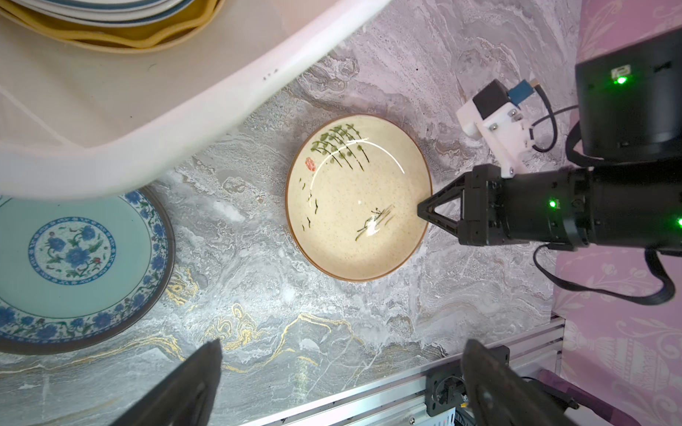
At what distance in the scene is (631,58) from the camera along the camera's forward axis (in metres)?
0.138

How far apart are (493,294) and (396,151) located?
33.6 cm

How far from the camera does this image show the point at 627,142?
152 millimetres

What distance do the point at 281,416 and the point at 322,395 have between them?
5.3 centimetres

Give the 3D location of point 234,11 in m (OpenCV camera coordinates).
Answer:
(-0.104, -0.185, 0.243)

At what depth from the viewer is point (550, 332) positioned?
0.554 m

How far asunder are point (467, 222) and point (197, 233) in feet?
0.851

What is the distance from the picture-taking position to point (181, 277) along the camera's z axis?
0.814 feet

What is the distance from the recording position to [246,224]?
26.9 centimetres

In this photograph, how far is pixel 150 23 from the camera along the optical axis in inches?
7.18

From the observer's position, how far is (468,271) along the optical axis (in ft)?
1.394

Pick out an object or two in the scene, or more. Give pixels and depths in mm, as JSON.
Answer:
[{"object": "teal plate", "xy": [74, 263], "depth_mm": 211}, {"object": "white bin", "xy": [227, 102], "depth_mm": 92}]

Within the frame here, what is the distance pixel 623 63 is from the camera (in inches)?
5.55

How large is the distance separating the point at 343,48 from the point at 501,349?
54.9 cm

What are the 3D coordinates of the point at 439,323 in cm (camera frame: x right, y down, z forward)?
(16.0, 16.8, 40.5)

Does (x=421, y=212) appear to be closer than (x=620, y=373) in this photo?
Yes

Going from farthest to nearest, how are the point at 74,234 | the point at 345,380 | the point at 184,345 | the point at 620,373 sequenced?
the point at 620,373 → the point at 345,380 → the point at 184,345 → the point at 74,234

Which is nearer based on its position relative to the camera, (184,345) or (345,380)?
(184,345)
